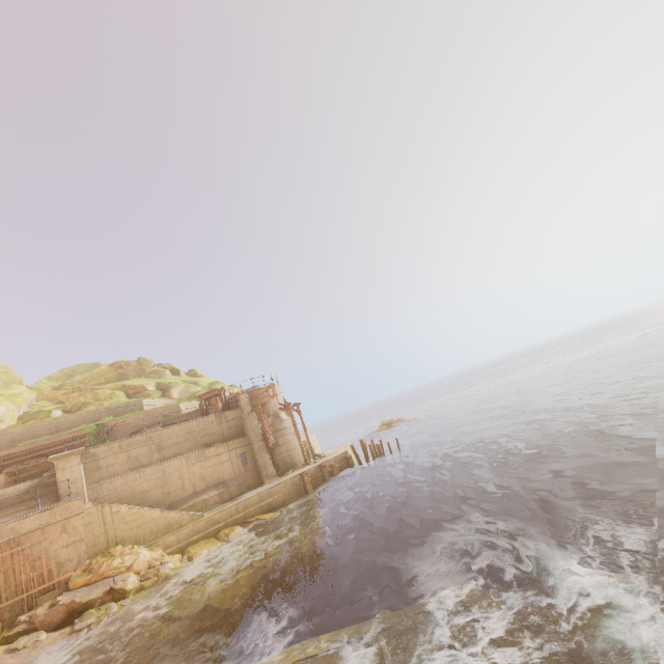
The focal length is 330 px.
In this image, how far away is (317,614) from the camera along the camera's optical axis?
10.2 metres

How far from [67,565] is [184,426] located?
905cm

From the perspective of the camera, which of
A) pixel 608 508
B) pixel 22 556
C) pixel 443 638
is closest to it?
pixel 443 638

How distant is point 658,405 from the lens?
18.6 m

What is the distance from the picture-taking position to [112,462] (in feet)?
65.4

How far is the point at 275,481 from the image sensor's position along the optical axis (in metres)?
23.5

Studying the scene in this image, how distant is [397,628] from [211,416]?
20093 millimetres

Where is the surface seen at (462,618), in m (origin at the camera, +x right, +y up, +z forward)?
(2.70, -5.95, 6.88)

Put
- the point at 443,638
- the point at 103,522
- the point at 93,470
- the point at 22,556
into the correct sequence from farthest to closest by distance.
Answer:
the point at 93,470 > the point at 103,522 > the point at 22,556 > the point at 443,638

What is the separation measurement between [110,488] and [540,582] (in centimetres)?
2131

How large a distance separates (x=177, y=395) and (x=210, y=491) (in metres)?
18.3

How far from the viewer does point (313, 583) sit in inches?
472

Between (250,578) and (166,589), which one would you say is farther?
(166,589)

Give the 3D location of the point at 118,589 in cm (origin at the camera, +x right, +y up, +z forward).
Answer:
(-945, -1143, 1472)

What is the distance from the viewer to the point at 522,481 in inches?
579

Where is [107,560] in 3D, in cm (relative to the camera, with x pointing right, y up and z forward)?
(-1059, -1078, 1565)

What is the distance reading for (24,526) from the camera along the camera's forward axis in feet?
48.8

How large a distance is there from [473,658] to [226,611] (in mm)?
9263

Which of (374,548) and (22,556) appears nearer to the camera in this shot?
(374,548)

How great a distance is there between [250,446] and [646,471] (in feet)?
72.5

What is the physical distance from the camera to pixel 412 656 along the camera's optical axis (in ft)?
20.6

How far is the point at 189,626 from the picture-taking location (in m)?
11.6

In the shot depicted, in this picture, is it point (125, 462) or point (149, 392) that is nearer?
point (125, 462)
